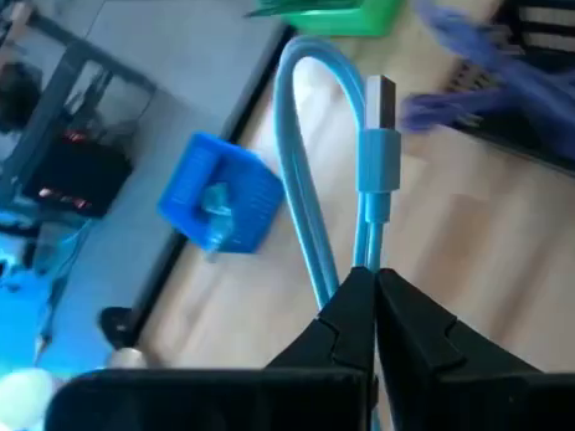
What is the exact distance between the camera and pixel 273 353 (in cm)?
39.5

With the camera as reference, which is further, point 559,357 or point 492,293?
point 492,293

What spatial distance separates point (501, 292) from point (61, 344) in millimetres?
3086

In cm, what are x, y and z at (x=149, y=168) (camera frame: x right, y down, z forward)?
(-86.7, -29.9, 267.7)

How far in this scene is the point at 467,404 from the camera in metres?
0.045

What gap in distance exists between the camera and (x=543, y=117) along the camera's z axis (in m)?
0.255

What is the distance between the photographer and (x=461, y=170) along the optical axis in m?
0.324

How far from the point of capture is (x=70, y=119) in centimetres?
258.4

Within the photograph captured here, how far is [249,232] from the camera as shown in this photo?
451 millimetres

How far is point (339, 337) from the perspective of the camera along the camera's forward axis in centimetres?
6.6

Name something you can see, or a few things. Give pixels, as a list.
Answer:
- blue USB cable (380, 162)

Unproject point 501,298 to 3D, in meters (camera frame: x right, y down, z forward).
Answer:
(0.153, 0.060, 0.272)

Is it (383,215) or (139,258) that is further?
(139,258)

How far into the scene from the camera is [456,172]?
0.326 meters

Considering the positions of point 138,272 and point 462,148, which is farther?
point 138,272

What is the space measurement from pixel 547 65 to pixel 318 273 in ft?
0.985

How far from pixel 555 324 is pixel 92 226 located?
3.106 meters

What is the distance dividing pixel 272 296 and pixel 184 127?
7.445 ft
